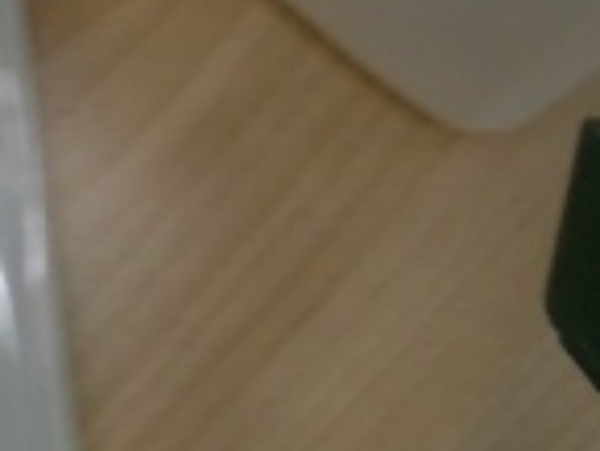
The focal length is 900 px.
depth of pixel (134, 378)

Pixel (134, 378) sits about 15.7 centimetres away.

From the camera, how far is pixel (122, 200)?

It's 16.5 centimetres away.

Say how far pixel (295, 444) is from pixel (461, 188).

The distance is about 5.8 centimetres.

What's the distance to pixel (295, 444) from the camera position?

Roughly 16.0 centimetres.

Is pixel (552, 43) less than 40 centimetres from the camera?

yes

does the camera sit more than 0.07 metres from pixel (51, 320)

yes

